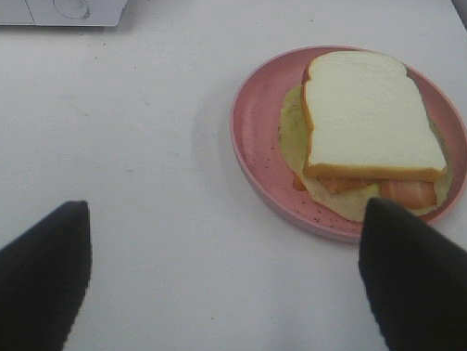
The pink plate near <254, 145> lies to the gripper's right.
Seen from the wrist camera, the sandwich near <370, 126> is offset from the fingertips by 12.5 cm right.
The gripper's remaining advance to be level with the pink plate near <254, 145> is 28.3 cm.
